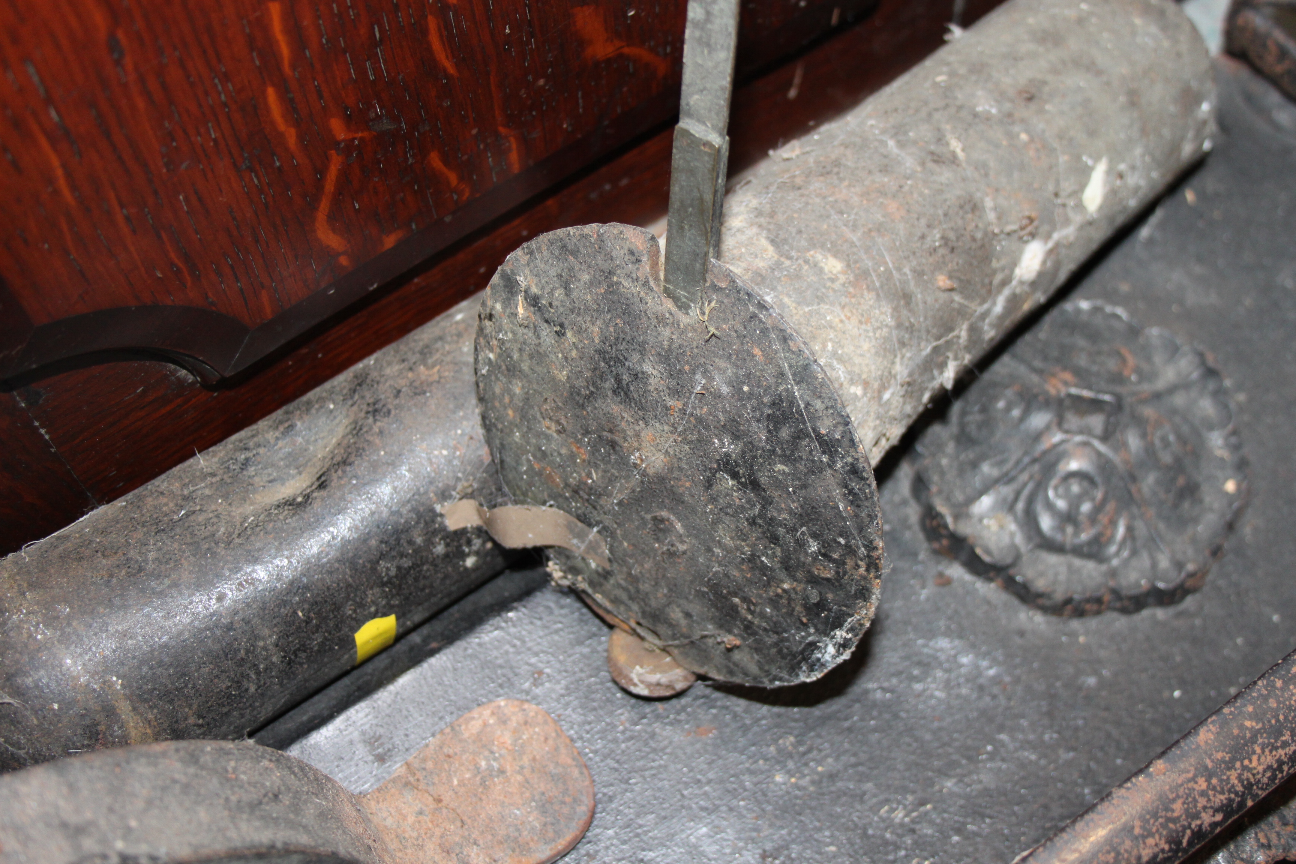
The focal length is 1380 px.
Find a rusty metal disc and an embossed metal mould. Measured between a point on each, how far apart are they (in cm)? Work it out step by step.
Rusty metal disc: at (683, 458), depth ≈ 35.2 cm
Embossed metal mould: at (1088, 468), depth ≈ 46.3 cm
Gap in the image plane ≈ 13.9 cm
Depth gap = 46.3 - 35.2 = 11.1 cm
Total distance = sqrt(gap in the image plane^2 + depth gap^2) = sqrt(13.9^2 + 11.1^2) = 17.8 cm
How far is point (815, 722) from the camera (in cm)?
42.5
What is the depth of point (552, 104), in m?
0.408
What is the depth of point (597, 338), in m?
0.351
